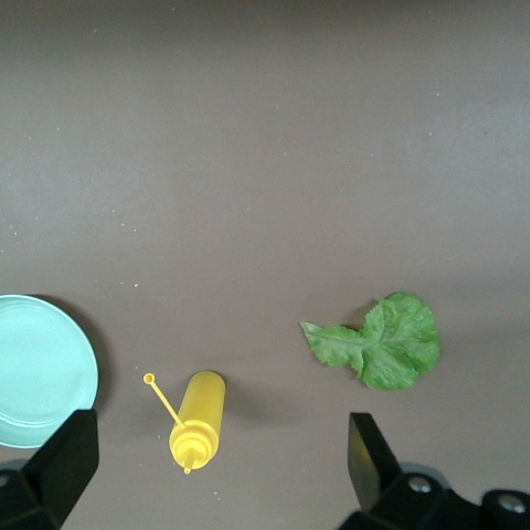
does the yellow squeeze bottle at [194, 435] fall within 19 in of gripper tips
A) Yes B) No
A

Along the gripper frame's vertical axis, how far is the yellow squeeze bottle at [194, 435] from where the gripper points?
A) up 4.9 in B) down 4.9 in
B

